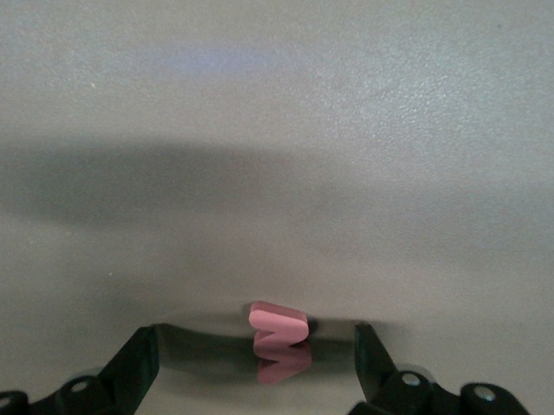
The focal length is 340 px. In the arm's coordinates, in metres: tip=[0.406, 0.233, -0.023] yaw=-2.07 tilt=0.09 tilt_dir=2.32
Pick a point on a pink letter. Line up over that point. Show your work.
Pink letter: at (278, 324)
Spot straight below the gripper: (256, 330)
Offset right in the image: about 0.011 m
Offset up in the image: about 0.017 m
Image right, in the arm's axes = (cos(yaw), sin(yaw)) = (cos(-2.07), sin(-2.07)) = (-0.479, -0.878)
Image up, in the arm's axes = (-sin(yaw), cos(yaw)) = (0.878, -0.479)
Move = offset right * image right + offset up * image up = 0.011 * (-0.479, -0.878) + 0.017 * (0.878, -0.479) = (0.010, -0.018) m
New position = tip + move = (0.406, 0.233) + (0.010, -0.018) = (0.416, 0.215) m
Distance to move = sqrt(0.010^2 + (-0.018)^2) = 0.021 m
Already lined up (within 0.02 m)? 0.021 >= 0.02, so no
